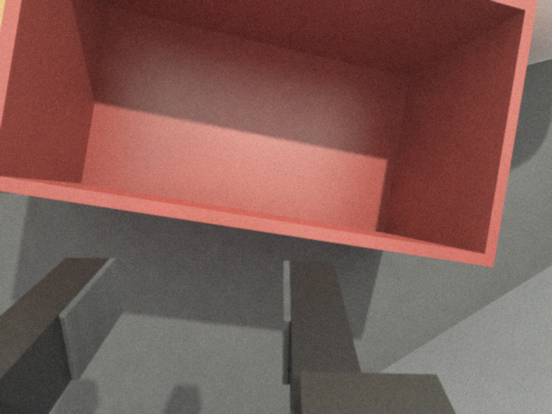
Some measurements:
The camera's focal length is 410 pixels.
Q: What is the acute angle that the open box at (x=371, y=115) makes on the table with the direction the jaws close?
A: 9 degrees.
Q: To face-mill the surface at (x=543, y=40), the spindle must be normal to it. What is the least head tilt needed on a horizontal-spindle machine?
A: 4 degrees.
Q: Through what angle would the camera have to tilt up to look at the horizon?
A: 80 degrees.
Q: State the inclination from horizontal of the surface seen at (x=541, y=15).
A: 88 degrees.
